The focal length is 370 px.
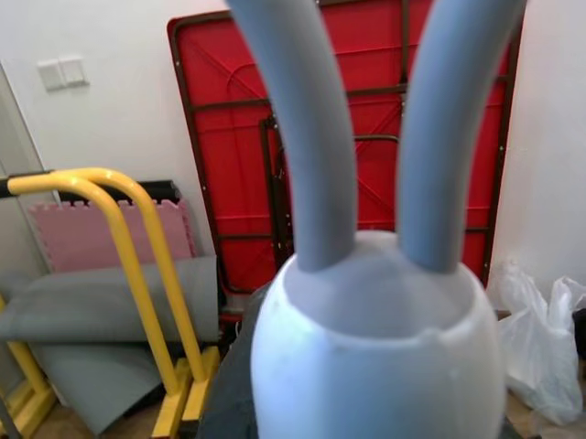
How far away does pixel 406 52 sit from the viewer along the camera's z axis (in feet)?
2.948

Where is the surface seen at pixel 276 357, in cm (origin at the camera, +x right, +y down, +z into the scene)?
(-0.3, 2.0, 5.3)

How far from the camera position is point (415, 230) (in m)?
0.062

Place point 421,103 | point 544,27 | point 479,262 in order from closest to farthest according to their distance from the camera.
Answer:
point 421,103 → point 544,27 → point 479,262

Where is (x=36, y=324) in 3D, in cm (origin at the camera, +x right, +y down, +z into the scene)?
(-71.0, 29.9, 100.5)

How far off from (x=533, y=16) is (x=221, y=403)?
3.660 ft

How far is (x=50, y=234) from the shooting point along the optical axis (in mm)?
1270

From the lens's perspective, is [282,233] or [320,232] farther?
[282,233]

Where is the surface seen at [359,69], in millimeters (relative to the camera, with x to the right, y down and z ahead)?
(163, -371, 942)

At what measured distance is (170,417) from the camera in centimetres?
103.0

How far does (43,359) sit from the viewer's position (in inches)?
41.52

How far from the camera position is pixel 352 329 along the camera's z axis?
0.172 feet

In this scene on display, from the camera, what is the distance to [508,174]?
103.2 cm

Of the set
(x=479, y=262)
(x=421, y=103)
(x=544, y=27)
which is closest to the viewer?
(x=421, y=103)

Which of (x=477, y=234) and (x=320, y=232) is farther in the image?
(x=477, y=234)

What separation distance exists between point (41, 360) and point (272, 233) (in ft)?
2.493

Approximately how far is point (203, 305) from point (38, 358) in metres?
0.495

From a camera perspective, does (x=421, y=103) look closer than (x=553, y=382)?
Yes

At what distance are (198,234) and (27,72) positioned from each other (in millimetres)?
734

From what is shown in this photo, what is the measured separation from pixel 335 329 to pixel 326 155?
2.5cm

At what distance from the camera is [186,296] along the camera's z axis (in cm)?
109.0

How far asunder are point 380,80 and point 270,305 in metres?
0.978

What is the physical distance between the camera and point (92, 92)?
1153mm
